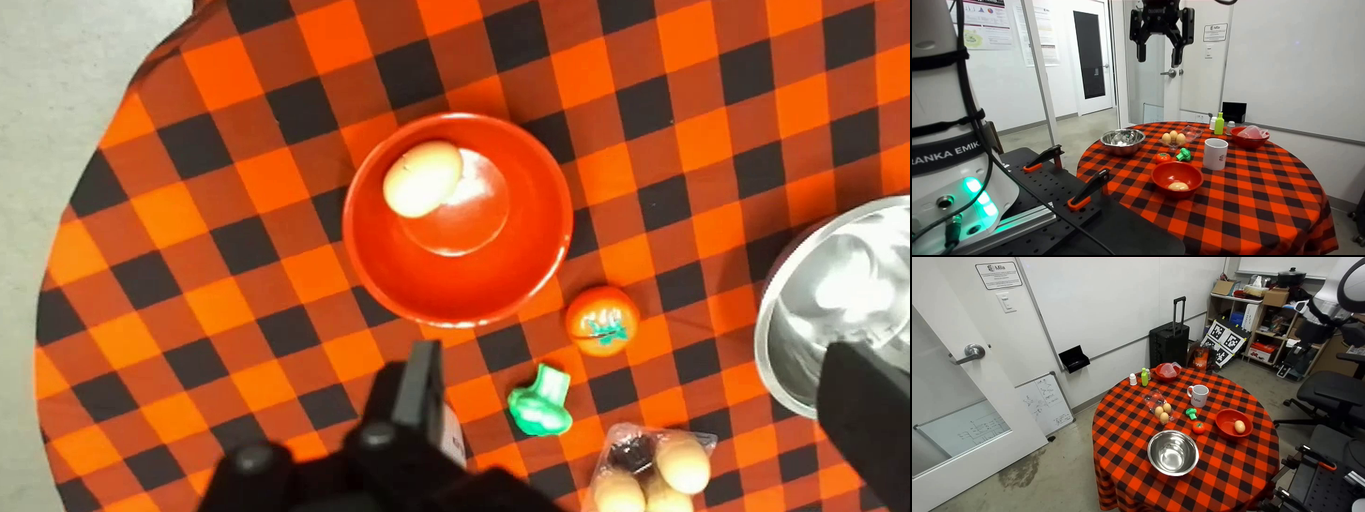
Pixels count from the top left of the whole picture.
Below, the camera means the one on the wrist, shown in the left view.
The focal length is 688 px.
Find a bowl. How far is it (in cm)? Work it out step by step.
Pixel: (461, 278)
Edges: (370, 295), (541, 144)
Size in pixels = √((541 − 370)² + (295 − 144)²) = 228 px
True size ≈ 16.6 cm
Distance from the camera = focal length × true size / size in pixels = 688 × 16.6 / 228 = 50.1 cm
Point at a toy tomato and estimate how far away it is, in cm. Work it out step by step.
Pixel: (601, 320)
Edges: (569, 334), (636, 308)
Size in pixels = √((636 − 569)² + (334 − 308)²) = 72 px
True size ≈ 5.9 cm
Distance from the camera = focal length × true size / size in pixels = 688 × 5.9 / 72 = 56.4 cm
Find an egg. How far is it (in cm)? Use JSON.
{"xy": [423, 180], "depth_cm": 49.1}
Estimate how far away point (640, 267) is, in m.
0.58
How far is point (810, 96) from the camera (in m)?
0.53
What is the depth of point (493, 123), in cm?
46.6
